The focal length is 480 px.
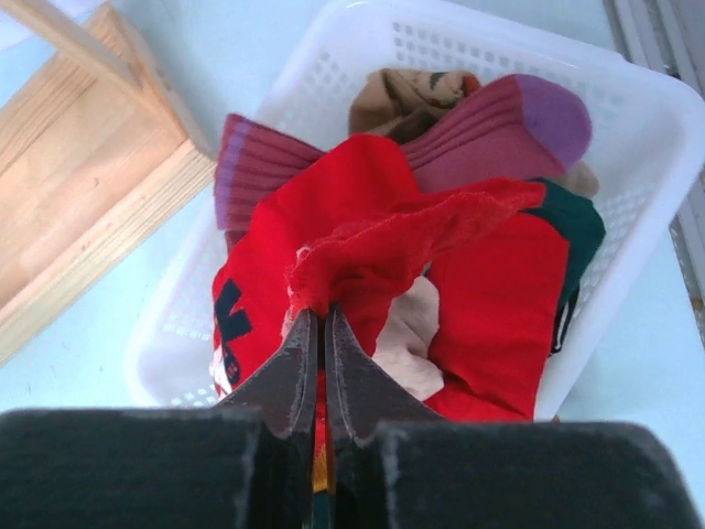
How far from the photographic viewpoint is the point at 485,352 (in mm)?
255

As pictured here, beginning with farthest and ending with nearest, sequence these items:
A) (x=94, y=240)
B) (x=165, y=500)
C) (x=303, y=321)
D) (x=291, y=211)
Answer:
(x=94, y=240), (x=291, y=211), (x=303, y=321), (x=165, y=500)

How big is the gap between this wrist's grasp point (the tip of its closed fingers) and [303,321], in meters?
0.023

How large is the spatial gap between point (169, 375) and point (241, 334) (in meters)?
0.102

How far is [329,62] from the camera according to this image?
1.187 feet

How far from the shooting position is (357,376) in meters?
0.091

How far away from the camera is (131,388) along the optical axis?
13.43 inches

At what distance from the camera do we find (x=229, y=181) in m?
0.302

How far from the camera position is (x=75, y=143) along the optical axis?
1.783ft

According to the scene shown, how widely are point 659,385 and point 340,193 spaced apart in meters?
0.256

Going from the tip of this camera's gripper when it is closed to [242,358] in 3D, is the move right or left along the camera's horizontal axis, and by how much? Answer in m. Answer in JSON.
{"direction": "left", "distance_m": 0.058}

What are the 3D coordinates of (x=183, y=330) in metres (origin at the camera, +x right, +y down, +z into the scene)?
(-0.135, 0.052, 0.370)

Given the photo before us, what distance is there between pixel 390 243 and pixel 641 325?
0.281 m

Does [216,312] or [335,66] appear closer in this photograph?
[216,312]

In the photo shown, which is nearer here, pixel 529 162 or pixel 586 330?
pixel 586 330

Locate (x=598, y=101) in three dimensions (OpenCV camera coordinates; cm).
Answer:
(14.9, -9.9, 29.5)

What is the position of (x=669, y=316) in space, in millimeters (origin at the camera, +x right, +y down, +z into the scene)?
(221, 37, 342)

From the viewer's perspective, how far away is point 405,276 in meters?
0.153

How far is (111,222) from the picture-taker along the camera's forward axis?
0.444 meters

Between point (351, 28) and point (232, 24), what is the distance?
0.732ft

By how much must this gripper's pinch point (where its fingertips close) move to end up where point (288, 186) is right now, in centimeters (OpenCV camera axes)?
(-3.0, -6.4, 14.0)

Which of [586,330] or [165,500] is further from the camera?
[586,330]

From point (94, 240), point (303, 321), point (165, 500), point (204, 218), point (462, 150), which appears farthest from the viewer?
point (94, 240)

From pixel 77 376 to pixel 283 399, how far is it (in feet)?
1.661

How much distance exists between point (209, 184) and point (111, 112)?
6.74 inches

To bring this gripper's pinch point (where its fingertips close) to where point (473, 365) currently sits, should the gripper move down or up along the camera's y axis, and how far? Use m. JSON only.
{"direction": "down", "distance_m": 0.036}

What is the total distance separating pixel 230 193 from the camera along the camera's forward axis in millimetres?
301
